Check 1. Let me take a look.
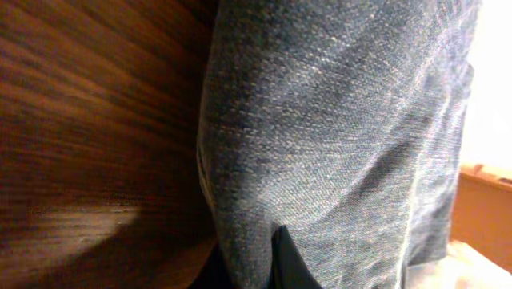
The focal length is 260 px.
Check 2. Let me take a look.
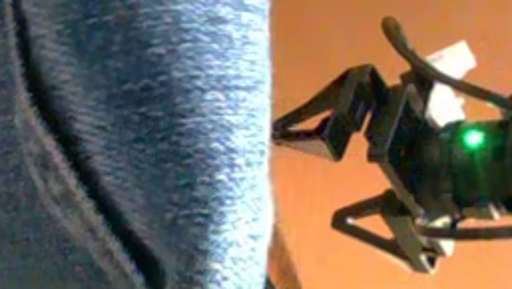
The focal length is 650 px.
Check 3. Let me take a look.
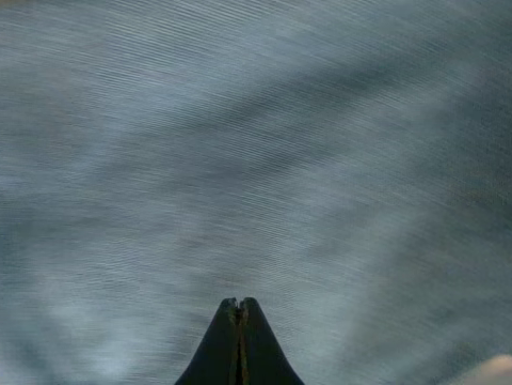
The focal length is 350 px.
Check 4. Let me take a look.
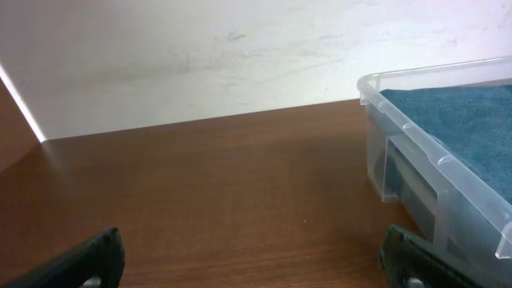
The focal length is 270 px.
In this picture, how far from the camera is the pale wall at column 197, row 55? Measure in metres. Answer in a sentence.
I'd say 0.569 m.
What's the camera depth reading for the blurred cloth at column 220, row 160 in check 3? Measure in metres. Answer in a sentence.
The depth is 0.142 m.
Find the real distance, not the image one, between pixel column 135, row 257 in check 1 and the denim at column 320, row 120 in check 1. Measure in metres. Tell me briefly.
Best guess: 0.067 m.
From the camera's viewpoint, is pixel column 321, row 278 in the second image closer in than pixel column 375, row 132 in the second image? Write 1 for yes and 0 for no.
0
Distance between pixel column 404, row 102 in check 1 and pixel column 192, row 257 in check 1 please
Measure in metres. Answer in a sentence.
They're about 0.112 m apart.
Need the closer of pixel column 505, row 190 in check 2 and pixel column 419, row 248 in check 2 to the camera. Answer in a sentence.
That would be pixel column 505, row 190 in check 2.
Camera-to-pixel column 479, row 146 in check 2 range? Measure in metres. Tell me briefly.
About 0.380 m from the camera.
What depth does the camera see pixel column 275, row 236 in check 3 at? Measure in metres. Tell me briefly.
Somewhere near 0.156 m.
